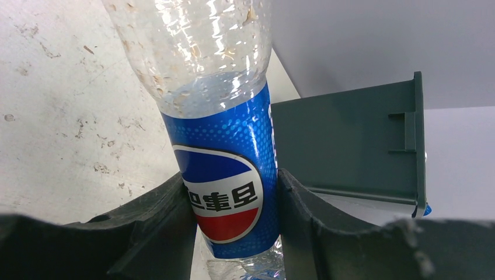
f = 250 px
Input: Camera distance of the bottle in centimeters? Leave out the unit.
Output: 8.9
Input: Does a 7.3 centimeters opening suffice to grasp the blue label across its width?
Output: yes
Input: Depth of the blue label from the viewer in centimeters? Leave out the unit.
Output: 9.9
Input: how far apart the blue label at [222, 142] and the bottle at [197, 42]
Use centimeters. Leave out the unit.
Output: 3.8
